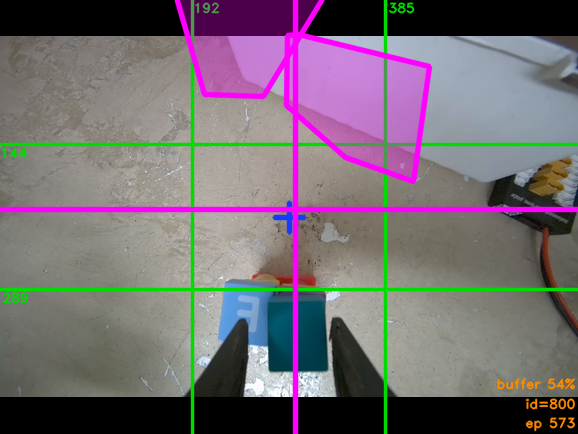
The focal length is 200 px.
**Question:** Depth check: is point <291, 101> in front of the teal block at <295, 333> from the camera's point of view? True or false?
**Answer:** False.

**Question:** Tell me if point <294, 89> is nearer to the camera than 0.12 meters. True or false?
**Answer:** False.

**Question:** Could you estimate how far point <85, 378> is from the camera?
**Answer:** Approximately 0.209 meters.

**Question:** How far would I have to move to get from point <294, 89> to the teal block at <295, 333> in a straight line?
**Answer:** Approximately 0.220 meters.

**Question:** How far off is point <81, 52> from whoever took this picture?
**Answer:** Approximately 0.275 meters.

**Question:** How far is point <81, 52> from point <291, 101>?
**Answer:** Approximately 0.296 meters.

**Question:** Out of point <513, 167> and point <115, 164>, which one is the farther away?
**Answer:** Point <115, 164>.

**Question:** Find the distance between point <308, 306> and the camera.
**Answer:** Approximately 0.095 meters.

